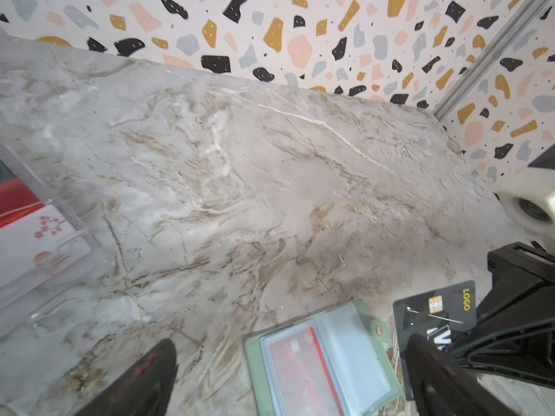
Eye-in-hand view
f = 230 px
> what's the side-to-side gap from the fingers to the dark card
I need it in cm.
9.7 cm right, more or less.
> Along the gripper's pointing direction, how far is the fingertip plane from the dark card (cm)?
4.8 cm more.
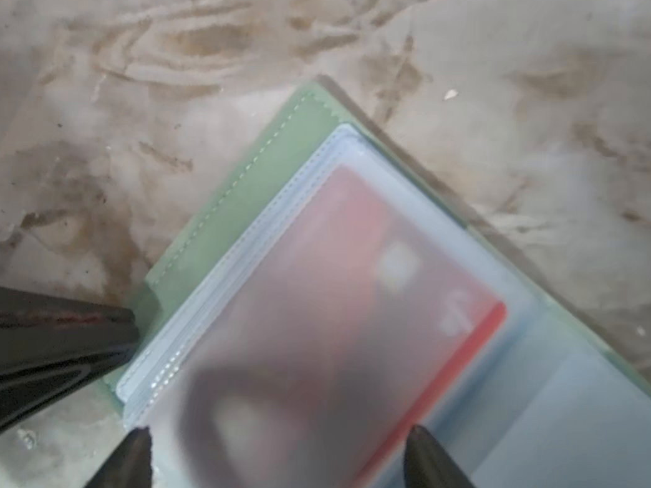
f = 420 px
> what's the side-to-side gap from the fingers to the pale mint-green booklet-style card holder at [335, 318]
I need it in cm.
1.6 cm right, more or less.
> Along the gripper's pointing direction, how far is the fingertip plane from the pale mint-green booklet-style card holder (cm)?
2.5 cm more.
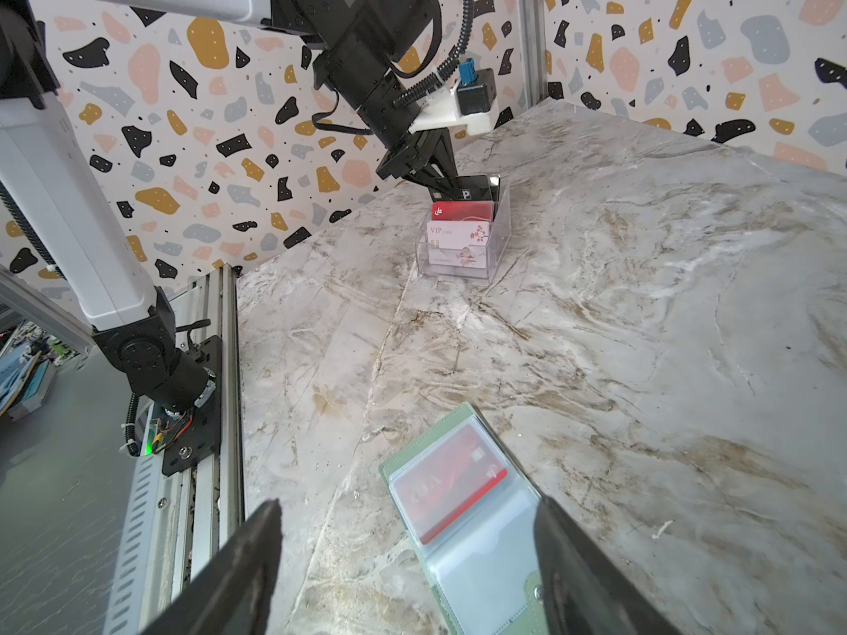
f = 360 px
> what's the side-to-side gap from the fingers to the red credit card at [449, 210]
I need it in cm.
6.0 cm right, more or less.
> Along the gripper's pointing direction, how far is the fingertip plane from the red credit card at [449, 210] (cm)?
41.6 cm more.
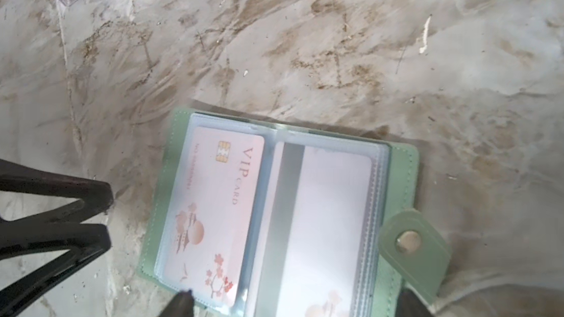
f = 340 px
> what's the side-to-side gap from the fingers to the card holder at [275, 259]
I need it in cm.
0.8 cm left, more or less.
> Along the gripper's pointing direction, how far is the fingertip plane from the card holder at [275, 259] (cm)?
6.4 cm more.
